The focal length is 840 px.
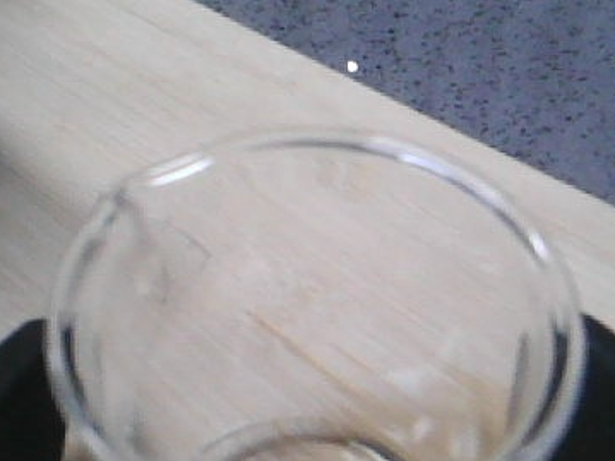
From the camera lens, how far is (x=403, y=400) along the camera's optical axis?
0.144 metres

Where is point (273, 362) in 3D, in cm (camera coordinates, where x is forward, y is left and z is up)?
(14.8, 0.6, -2.3)

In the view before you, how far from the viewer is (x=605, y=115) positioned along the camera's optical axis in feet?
0.768

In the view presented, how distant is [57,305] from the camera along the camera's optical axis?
12.6cm

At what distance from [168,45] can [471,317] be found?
11.3cm

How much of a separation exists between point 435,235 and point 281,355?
0.041m

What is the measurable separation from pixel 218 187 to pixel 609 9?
0.178 meters

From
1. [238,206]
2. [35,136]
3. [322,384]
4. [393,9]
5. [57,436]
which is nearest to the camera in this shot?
[57,436]

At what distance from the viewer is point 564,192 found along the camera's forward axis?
180 mm

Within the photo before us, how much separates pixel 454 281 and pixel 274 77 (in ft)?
0.253

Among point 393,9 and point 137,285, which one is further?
point 393,9

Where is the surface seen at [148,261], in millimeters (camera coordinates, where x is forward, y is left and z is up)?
(152, 28, -5)

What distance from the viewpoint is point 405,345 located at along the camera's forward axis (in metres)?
0.151

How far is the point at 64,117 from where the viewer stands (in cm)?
19.6

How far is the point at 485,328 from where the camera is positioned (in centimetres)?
15.2

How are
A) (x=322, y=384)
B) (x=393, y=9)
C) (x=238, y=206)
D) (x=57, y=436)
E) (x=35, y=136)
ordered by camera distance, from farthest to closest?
1. (x=393, y=9)
2. (x=35, y=136)
3. (x=238, y=206)
4. (x=322, y=384)
5. (x=57, y=436)

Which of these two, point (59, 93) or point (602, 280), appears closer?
point (602, 280)

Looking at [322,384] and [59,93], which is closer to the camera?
[322,384]

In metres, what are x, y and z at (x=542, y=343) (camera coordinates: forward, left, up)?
(0.145, -0.040, -0.019)

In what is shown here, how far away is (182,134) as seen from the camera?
192 millimetres

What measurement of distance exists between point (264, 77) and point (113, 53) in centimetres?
4.1

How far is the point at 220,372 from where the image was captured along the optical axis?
14.6 cm
